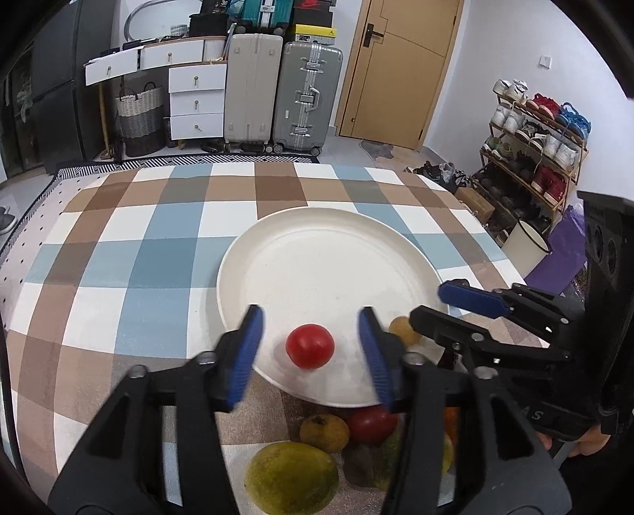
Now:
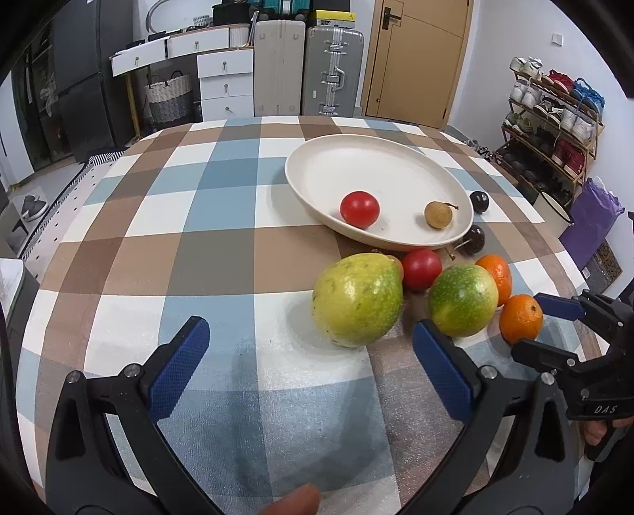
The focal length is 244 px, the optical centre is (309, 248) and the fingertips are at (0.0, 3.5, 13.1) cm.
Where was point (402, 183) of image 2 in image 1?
[367, 279]
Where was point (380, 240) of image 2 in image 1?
[326, 405]
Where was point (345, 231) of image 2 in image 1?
[287, 386]
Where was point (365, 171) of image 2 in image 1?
[323, 264]
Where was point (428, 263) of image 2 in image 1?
[381, 419]
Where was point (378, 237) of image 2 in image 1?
[324, 401]
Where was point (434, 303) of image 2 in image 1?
[377, 473]
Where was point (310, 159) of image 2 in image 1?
[256, 249]
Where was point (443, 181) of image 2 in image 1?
[415, 265]
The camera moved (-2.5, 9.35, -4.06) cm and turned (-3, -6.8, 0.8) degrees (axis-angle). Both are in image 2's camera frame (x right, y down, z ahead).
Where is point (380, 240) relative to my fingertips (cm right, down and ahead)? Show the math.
In image 1: (326, 405)
Lens distortion: too large to triangulate
Depth by eye ≈ 17.1 cm
Right of the camera = (x − centre x) × depth / focal length = (380 − 309) × 17.1 / 244 = 5.0 cm
Down from the camera = (y − centre y) × depth / focal length = (240 − 248) × 17.1 / 244 = -0.6 cm
Offset = (right, down, depth) − fingertips = (5.0, -0.6, 17.1) − (0.0, 3.5, 13.1) = (5.0, -4.1, 4.0) cm
Would the fingertips close on that exact spot? no
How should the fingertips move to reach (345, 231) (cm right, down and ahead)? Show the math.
In image 1: (287, 386)
Lens distortion: too large to triangulate
Depth by eye ≈ 18.2 cm
Right of the camera = (x − centre x) × depth / focal length = (345 − 309) × 18.2 / 244 = 2.7 cm
Down from the camera = (y − centre y) × depth / focal length = (231 − 248) × 18.2 / 244 = -1.3 cm
Offset = (right, down, depth) − fingertips = (2.7, -1.3, 18.2) − (0.0, 3.5, 13.1) = (2.7, -4.8, 5.1) cm
Would the fingertips close on that exact spot? no
